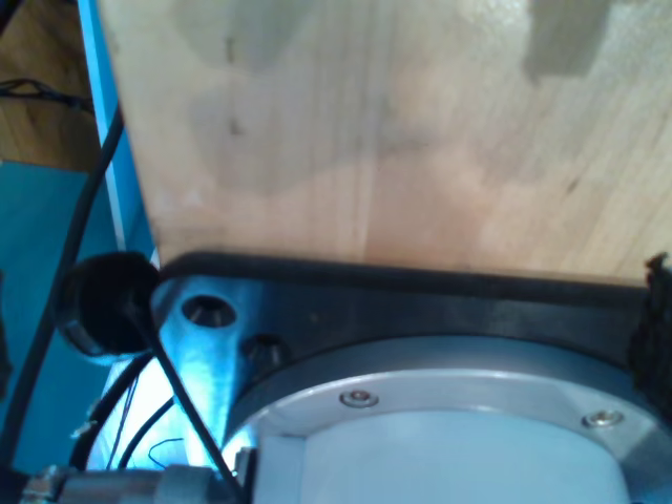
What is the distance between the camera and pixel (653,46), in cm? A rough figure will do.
10 centimetres
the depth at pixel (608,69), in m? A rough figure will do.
0.10 metres
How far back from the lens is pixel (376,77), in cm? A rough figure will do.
10 centimetres
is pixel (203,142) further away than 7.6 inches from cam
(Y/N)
N
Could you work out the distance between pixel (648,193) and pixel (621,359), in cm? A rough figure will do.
4 centimetres
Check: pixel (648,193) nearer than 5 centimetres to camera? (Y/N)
N
